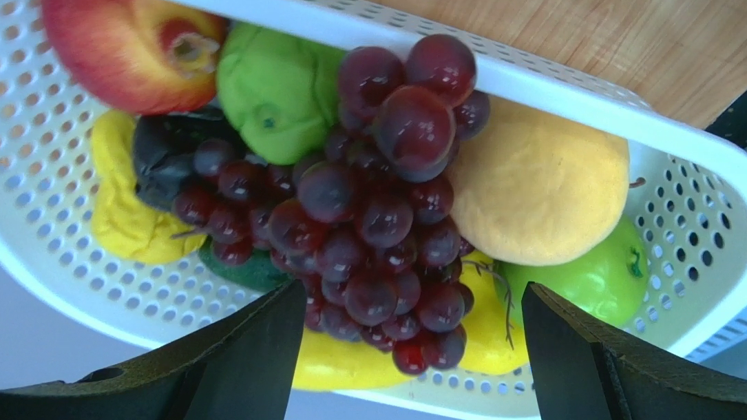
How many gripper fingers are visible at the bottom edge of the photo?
Two
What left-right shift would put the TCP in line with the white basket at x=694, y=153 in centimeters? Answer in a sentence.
Measured sideways from the fingers, the position of the white basket at x=694, y=153 is 9.0 centimeters right.
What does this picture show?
A robot gripper with two dark fingers is over a white perforated basket holding dark red grapes and other fruit- and vegetable-like items in red, green, yellow and black.
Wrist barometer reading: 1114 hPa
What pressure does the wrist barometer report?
1114 hPa
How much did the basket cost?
Can't tell from the photo
